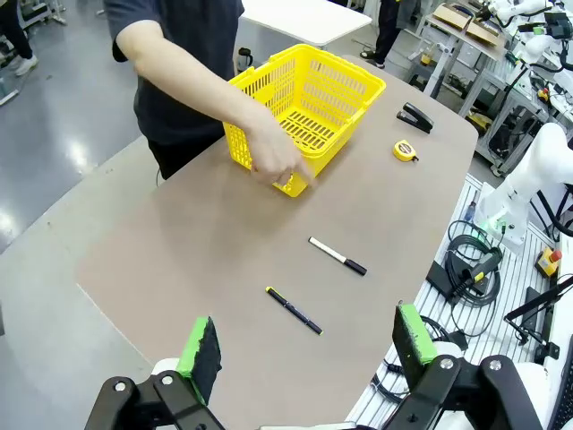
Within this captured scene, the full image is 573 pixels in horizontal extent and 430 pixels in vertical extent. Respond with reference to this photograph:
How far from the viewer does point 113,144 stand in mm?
1908

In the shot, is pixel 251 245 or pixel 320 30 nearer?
pixel 251 245

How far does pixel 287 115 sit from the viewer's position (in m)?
0.870

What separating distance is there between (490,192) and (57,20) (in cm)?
483.0

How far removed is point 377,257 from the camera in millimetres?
677

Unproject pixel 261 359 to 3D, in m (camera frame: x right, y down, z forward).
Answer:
(-0.042, 0.249, 0.533)

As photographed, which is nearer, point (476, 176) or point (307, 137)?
point (307, 137)

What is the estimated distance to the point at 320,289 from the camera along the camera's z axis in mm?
619

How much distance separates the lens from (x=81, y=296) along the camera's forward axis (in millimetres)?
1347

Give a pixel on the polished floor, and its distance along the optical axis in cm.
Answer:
(77, 158), 180.5 cm

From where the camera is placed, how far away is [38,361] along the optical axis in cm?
112.3

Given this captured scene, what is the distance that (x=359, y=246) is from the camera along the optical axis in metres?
0.684

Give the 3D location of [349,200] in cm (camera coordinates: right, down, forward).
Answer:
(14.8, -4.1, 74.7)

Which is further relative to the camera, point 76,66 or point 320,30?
point 76,66

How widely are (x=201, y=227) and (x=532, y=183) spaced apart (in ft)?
3.019

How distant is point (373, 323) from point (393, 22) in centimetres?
274.8

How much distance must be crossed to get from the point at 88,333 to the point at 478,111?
304.4cm

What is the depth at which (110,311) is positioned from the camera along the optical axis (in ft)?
1.750
